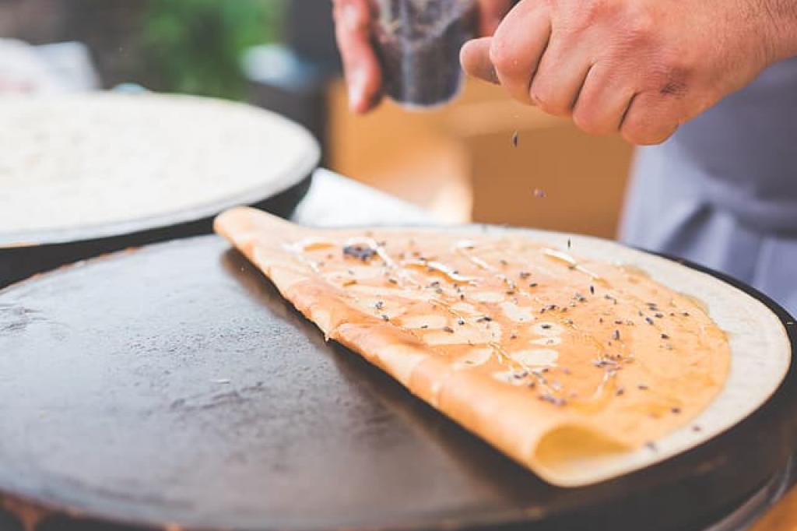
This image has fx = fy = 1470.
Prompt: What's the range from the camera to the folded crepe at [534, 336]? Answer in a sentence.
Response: The distance between the camera and the folded crepe at [534, 336] comes out to 84.4 centimeters.

